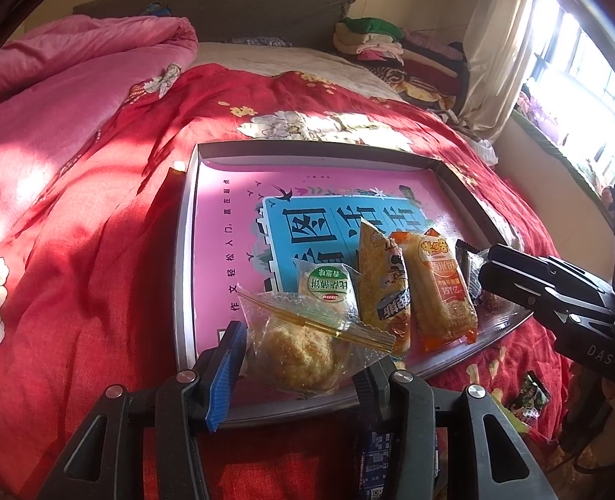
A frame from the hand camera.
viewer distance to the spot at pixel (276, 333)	9.3 cm.
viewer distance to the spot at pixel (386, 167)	28.7 cm.
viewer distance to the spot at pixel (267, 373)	9.2 cm.
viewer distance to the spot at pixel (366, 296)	15.9 cm.
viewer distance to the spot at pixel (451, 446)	5.3 cm.
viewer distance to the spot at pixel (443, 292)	16.1 cm.
